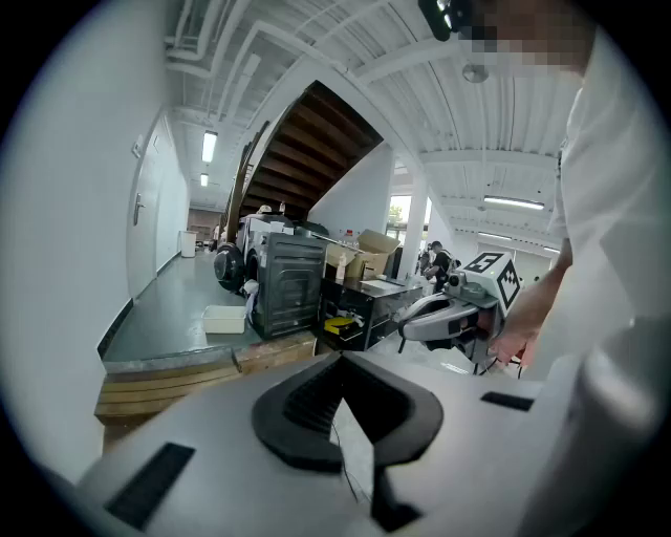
1. The spot at pixel [345, 170]: how much farther than the spot at pixel [408, 143]? Use metres. No need to be exact.
~0.6 m
2. What's the camera's distance to the spot at pixel [359, 214]? Use metres. No need to be exact.
~2.3 m
3. Say whether the spot at pixel [325, 248] sits closer to the lens than the spot at pixel [260, 171] does. Yes or no?
yes
